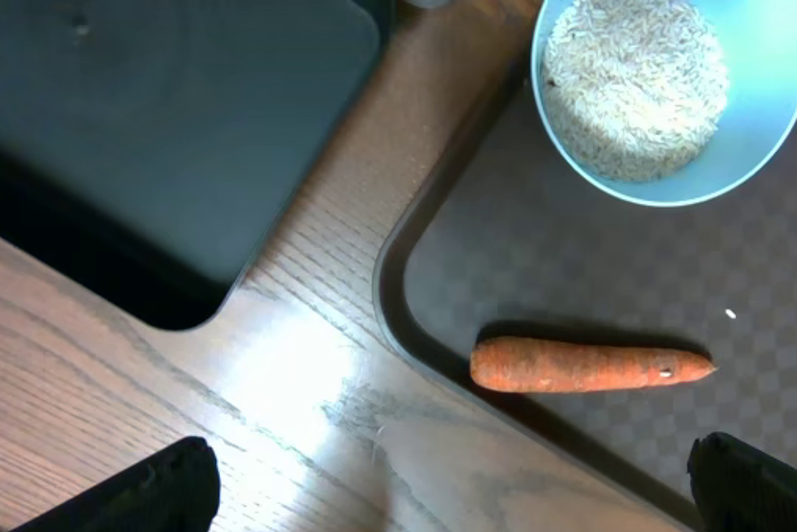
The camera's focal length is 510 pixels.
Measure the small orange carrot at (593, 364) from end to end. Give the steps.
Physical size: about 13.1 cm
Opposite edges: (471, 364), (711, 364)
Apparent size = 711 - 471 = 240 px
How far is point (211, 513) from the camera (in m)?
0.094
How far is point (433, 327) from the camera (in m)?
0.275
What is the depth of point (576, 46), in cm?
23.8
